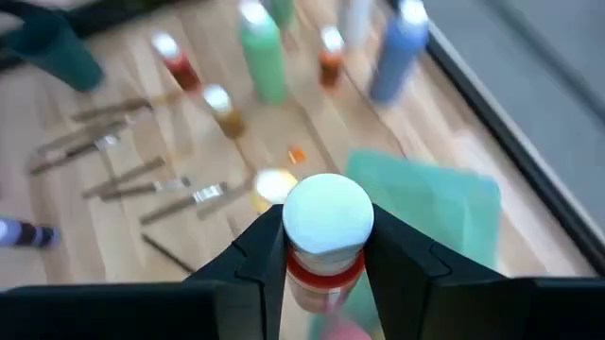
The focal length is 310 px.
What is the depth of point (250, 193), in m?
0.446
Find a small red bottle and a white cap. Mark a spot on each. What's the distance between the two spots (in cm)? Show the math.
Small red bottle: pixel (175, 59), depth ≈ 43.3 cm
White cap: pixel (328, 211), depth ≈ 9.0 cm
Offset in the image plane ≈ 25.0 cm
Depth offset = 43.3 - 9.0 = 34.3 cm
Straight-line distance = √(offset in the image plane² + depth offset²) = √(25.0² + 34.3²) = 42.4 cm
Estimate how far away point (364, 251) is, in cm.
9.9
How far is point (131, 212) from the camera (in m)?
0.442
